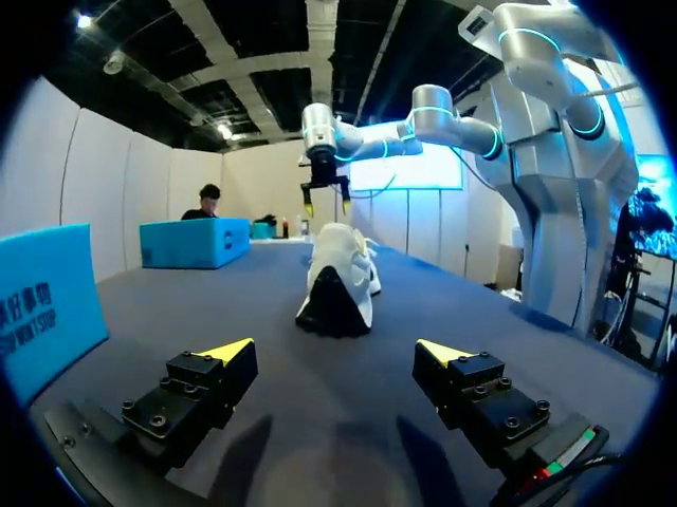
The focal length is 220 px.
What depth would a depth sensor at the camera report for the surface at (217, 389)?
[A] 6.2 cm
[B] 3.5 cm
[A]
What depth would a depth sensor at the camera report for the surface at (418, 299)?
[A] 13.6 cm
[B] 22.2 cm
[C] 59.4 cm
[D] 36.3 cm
[D]
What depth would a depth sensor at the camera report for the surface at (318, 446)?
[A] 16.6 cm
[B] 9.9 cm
[B]
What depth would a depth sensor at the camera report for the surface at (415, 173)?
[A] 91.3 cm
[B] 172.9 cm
[B]
